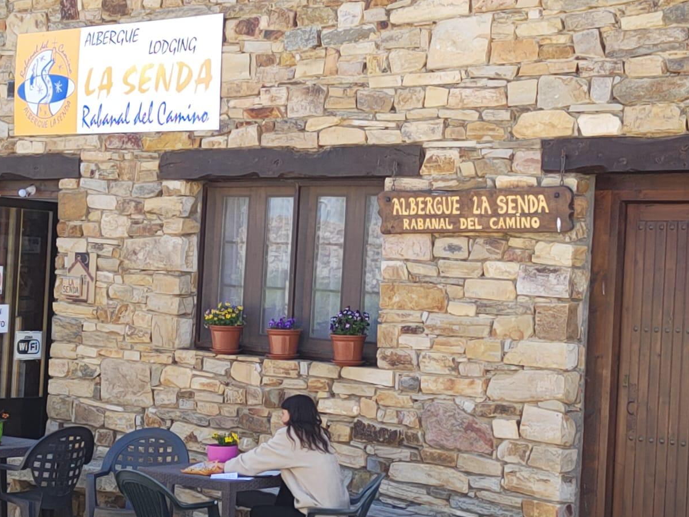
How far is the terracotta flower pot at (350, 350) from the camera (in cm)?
826.6
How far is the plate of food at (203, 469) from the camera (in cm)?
735.9
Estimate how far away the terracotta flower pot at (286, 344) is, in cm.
859.4
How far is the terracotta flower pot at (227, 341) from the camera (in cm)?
893.8
